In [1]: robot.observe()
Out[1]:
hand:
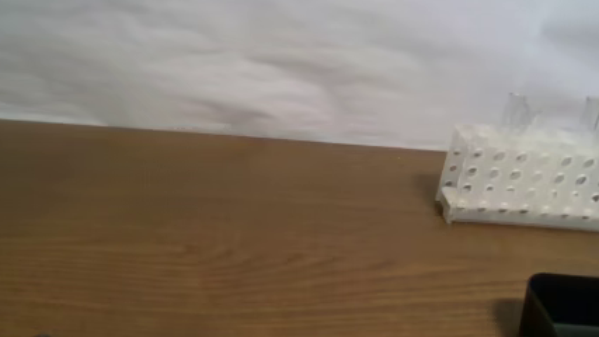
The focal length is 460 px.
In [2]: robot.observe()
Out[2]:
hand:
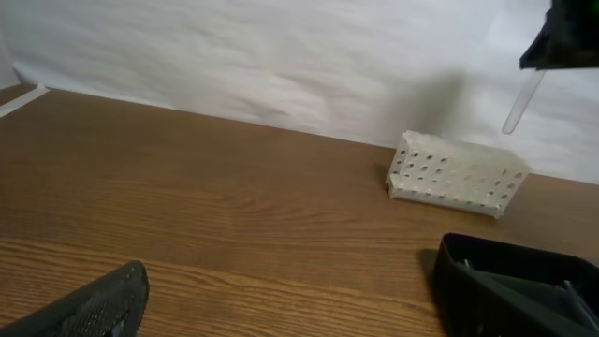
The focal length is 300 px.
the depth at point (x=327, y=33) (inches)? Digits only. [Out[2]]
21.5
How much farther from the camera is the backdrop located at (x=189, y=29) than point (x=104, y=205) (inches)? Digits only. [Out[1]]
4.8
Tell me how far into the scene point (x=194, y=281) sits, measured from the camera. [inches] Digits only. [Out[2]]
11.5
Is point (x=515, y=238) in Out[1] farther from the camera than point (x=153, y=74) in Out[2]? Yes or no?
No.
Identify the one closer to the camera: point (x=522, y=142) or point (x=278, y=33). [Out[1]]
point (x=522, y=142)
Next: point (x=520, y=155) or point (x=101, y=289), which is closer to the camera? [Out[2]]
point (x=101, y=289)
